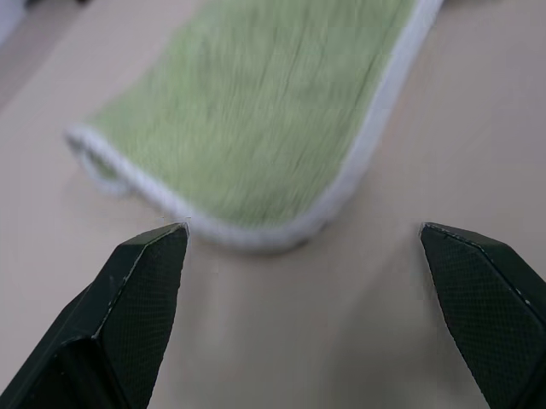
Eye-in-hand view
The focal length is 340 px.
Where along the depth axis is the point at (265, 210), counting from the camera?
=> 12.8cm
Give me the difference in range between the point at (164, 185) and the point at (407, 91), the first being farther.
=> 3.8cm
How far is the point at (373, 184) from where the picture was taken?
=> 11.4cm
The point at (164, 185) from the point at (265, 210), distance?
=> 5.9cm
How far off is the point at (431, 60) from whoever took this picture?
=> 12.2cm
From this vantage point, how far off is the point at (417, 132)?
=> 11.4cm
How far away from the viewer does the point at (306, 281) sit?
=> 11.1cm
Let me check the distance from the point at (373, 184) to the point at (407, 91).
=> 3.8cm
